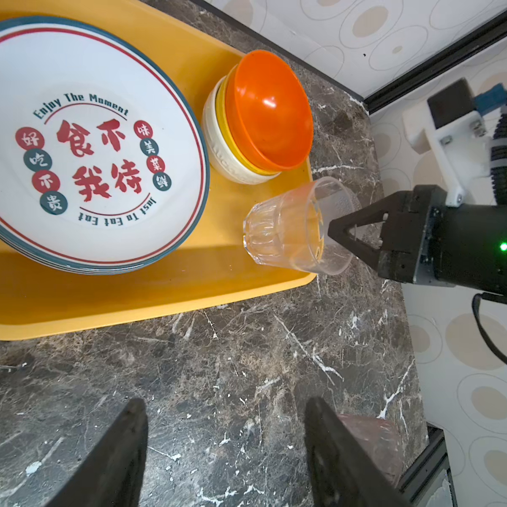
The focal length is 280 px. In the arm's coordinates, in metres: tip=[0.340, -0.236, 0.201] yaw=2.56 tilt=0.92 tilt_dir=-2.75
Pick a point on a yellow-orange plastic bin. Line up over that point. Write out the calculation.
Yellow-orange plastic bin: at (177, 284)
Spot straight below the gripper: (88, 366)
Error right in the picture: about 0.075 m
Error up in the picture: about 0.071 m
Picture right, in the arm's axes = (cos(yaw), sin(yaw)) = (cos(2.56), sin(2.56)) = (-0.836, 0.549)
Picture up, in the arm's axes = (-sin(yaw), cos(yaw)) = (-0.549, -0.836)
Move = error right * picture right + error up * picture up = 0.075 * (-0.836, 0.549) + 0.071 * (-0.549, -0.836) = (-0.102, -0.018) m
Goal = tip + move = (0.340, -0.236) + (-0.102, -0.018) = (0.238, -0.254) m
Distance to move = sqrt((-0.102)^2 + (-0.018)^2) = 0.104 m
Lined up before moving (within 0.02 m)? 0.104 >= 0.02, so no
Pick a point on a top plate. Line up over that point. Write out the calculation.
Top plate: at (70, 136)
Spot straight below the gripper: (88, 366)
Error right in the picture: about -0.040 m
Error up in the picture: about 0.174 m
Picture right, in the arm's axes = (cos(yaw), sin(yaw)) = (cos(2.56), sin(2.56)) = (-0.836, 0.549)
Picture up, in the arm's axes = (-sin(yaw), cos(yaw)) = (-0.549, -0.836)
Move = error right * picture right + error up * picture up = -0.040 * (-0.836, 0.549) + 0.174 * (-0.549, -0.836) = (-0.062, -0.167) m
Goal = tip + move = (0.340, -0.236) + (-0.062, -0.167) = (0.278, -0.403) m
Distance to move = sqrt((-0.062)^2 + (-0.167)^2) = 0.178 m
Lined up before moving (within 0.02 m)? 0.178 >= 0.02, so no
